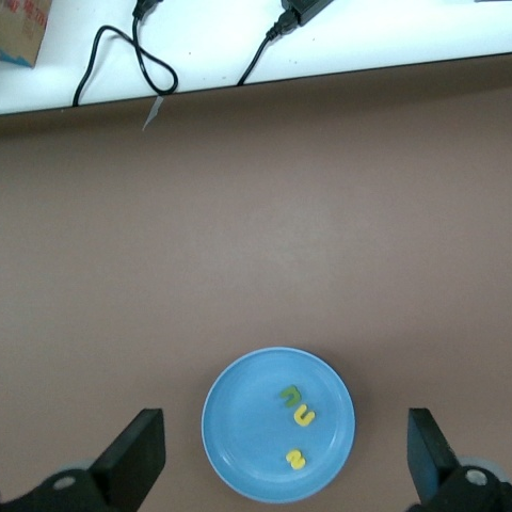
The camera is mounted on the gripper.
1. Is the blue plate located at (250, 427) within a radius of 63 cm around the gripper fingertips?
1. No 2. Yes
2.
